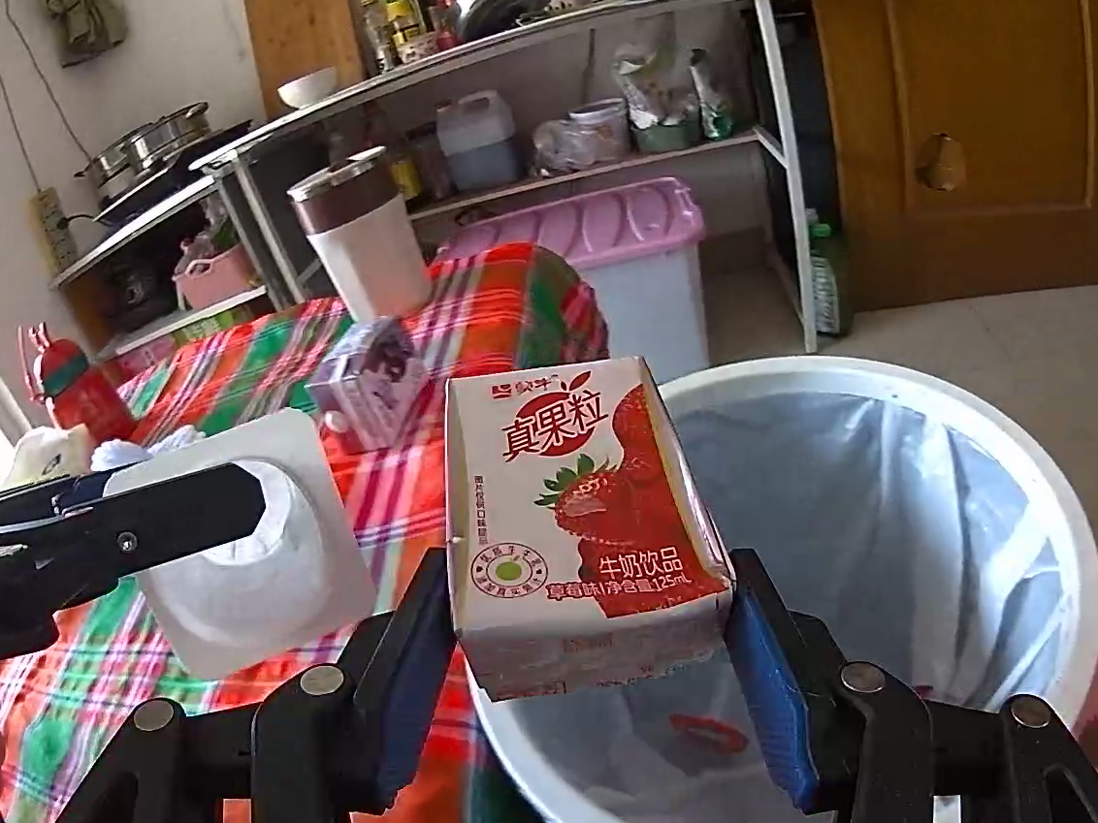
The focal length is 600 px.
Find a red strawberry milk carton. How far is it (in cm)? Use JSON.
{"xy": [587, 557], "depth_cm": 10.8}
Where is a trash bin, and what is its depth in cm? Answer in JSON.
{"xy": [899, 514], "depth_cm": 26.9}
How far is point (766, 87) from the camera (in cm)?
106.0
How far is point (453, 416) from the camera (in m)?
0.135
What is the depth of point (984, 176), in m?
0.963
